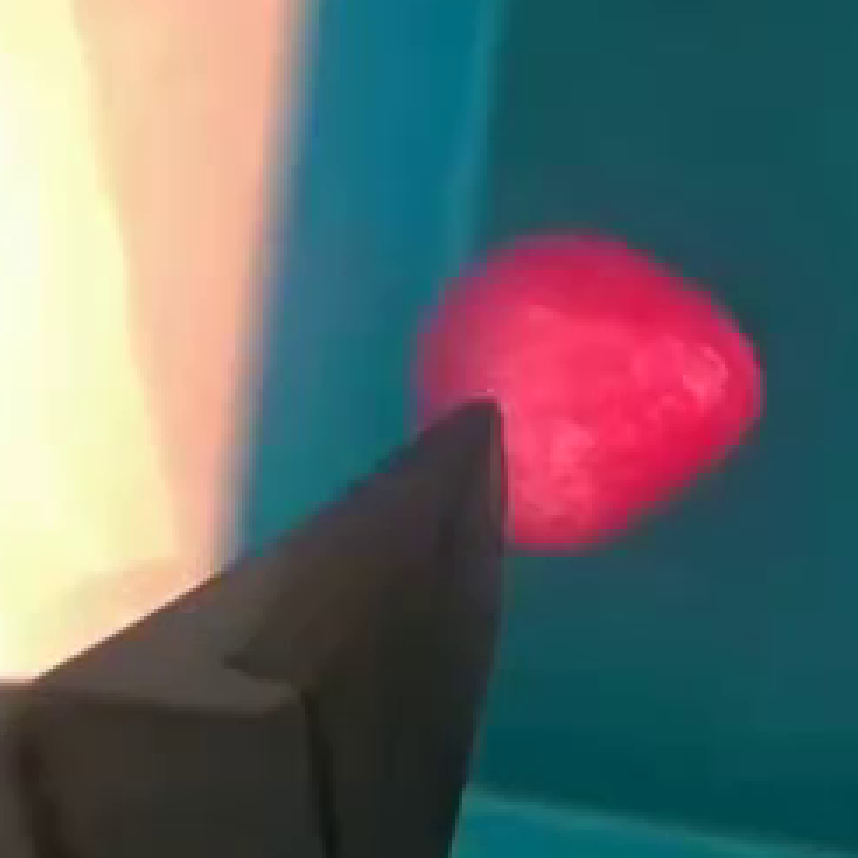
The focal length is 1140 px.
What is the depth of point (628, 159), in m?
0.193
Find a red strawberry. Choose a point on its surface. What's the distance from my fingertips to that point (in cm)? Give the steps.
Where the fingertips would meet: pixel (705, 480), depth ≈ 10.9 cm
Red strawberry: pixel (572, 330), depth ≈ 14.9 cm
Ahead = object depth - fingertip depth = 14.9 - 10.9 = 4.0 cm
Right of the fingertips ≈ -1.3 cm
Down from the fingertips ≈ -1.3 cm
Straight-line distance = sqrt(ahead^2 + right^2 + down^2) = sqrt(4.0^2 + (-1.3)^2 + (-1.3)^2) = 4.4 cm
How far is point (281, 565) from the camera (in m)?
0.069
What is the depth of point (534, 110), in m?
0.195
